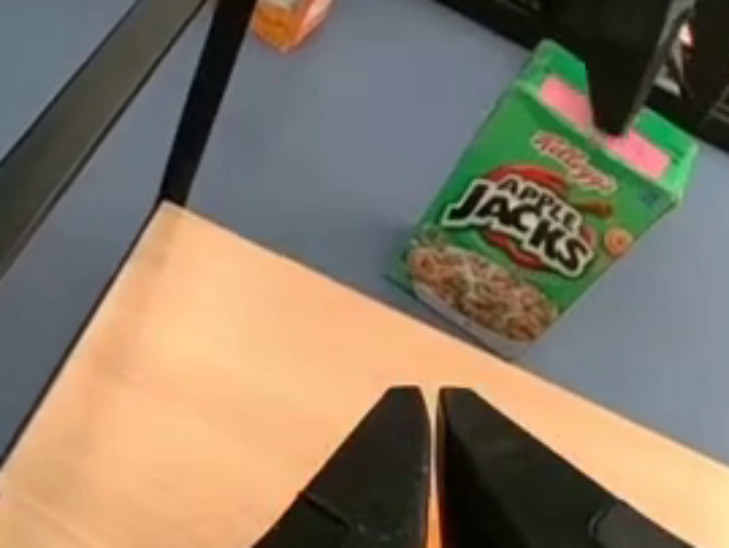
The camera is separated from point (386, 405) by 10.0 cm.
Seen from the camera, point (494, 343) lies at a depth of 39.5 cm.
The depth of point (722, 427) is 42.4 cm.
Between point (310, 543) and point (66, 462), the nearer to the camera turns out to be point (310, 543).
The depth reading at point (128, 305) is 29.2 cm.
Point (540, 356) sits 40.6 cm from the camera.
